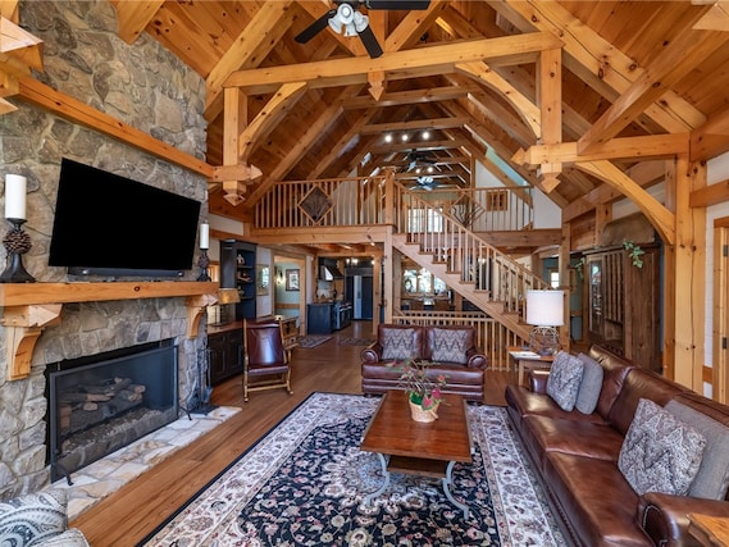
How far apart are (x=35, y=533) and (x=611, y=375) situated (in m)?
3.61

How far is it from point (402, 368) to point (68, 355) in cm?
265

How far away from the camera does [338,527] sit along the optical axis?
2.09 meters

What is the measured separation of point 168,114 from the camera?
11.7 ft

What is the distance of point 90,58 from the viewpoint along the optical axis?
2809 millimetres

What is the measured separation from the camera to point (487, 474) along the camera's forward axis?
8.51 feet

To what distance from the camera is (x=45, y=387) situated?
2.49 metres

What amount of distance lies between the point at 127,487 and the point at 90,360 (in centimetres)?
104

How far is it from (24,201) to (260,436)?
8.35 ft

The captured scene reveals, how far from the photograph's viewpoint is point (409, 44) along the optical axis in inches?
155

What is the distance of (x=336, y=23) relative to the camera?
2.74 metres

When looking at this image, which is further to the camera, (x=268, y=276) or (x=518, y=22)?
(x=268, y=276)

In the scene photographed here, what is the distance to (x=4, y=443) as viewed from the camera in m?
2.23

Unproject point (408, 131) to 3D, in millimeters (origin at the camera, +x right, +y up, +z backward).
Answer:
(1125, 3625, -8600)

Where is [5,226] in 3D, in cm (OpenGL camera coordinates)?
(-229, 30, -225)

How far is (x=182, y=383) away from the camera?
12.4 ft

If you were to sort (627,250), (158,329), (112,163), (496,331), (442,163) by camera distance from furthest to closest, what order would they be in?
1. (442,163)
2. (496,331)
3. (627,250)
4. (158,329)
5. (112,163)

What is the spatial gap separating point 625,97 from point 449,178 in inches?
409

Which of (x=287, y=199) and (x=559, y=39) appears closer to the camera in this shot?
(x=559, y=39)

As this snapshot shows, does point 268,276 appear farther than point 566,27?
Yes

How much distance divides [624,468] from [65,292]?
361 cm

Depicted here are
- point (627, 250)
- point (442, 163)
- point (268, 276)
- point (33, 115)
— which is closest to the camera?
point (33, 115)

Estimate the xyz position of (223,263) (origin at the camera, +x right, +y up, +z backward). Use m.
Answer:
(-2.46, 0.18, -6.02)
